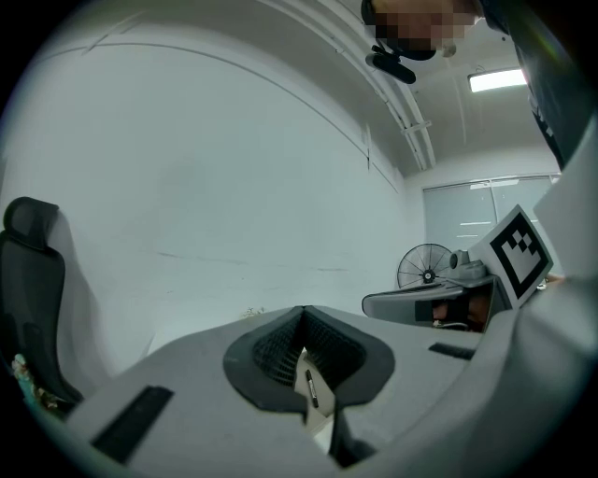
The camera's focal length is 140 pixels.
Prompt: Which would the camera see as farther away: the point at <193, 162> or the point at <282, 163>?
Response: the point at <282, 163>

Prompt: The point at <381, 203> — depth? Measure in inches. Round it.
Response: about 55 inches

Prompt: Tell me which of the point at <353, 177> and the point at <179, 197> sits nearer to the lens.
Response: the point at <179, 197>

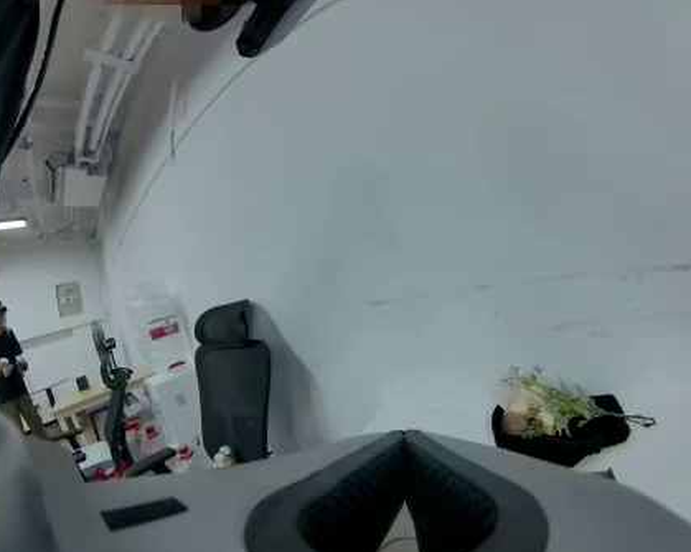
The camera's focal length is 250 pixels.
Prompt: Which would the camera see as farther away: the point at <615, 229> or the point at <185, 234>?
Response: the point at <185, 234>

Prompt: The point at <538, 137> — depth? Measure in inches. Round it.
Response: about 16 inches

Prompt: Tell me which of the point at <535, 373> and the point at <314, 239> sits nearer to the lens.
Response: the point at <535, 373>

